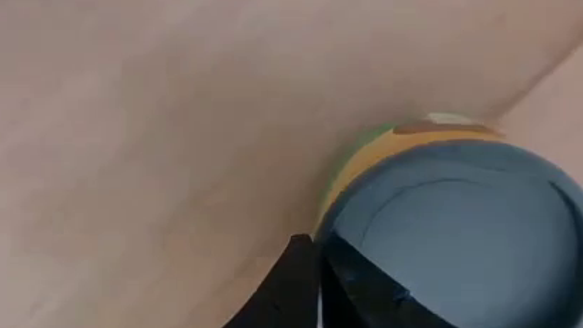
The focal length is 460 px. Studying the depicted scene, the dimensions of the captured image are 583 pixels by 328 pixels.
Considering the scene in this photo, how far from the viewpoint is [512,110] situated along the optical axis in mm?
146

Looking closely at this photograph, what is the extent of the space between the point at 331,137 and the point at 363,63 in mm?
23

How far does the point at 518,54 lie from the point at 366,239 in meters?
0.076

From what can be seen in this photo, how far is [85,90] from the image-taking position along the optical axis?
4.70 inches

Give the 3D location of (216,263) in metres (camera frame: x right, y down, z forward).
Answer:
(-0.022, 0.029, 0.133)

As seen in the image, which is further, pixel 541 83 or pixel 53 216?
pixel 541 83

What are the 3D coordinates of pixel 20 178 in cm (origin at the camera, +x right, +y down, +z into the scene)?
(-7.1, 0.4, 11.9)

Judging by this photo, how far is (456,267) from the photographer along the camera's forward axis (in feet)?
0.409

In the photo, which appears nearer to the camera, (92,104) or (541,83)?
(92,104)

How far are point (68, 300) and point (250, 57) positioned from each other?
3.30 inches

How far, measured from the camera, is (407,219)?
121 millimetres

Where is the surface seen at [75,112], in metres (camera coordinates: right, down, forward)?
(-0.056, -0.013, 0.120)

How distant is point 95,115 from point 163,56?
24 mm

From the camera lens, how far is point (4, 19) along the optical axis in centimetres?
11.3

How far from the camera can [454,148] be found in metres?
0.117

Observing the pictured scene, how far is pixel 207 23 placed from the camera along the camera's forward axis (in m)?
0.123

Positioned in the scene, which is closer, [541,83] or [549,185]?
[549,185]

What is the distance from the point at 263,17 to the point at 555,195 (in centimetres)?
9.1

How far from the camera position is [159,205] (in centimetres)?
12.8

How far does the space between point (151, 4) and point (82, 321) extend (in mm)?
89

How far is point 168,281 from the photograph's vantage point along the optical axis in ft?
0.430
